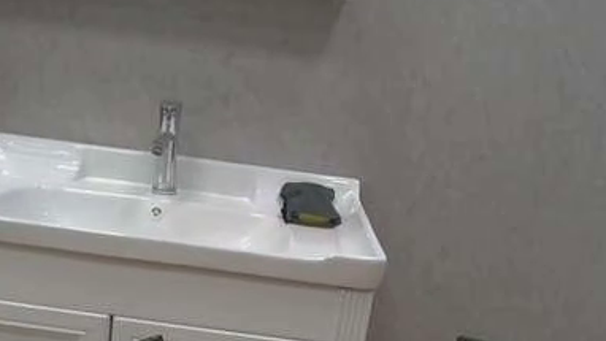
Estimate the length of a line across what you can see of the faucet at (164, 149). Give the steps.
Physical size: about 18.5 cm
Edges: (162, 194), (168, 100)
Size in pixels = sqrt((168 - 162)^2 + (194 - 100)^2) = 94 px
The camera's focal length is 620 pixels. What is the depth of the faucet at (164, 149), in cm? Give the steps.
Depth = focal length * physical size / size in pixels = 620 * 18.5 / 94 = 122.0 cm
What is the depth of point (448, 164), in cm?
126.6
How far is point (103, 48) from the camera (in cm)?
122.6
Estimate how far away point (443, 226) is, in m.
1.29
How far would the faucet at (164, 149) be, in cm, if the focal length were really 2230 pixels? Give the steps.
Depth = focal length * physical size / size in pixels = 2230 * 18.5 / 94 = 438.9 cm
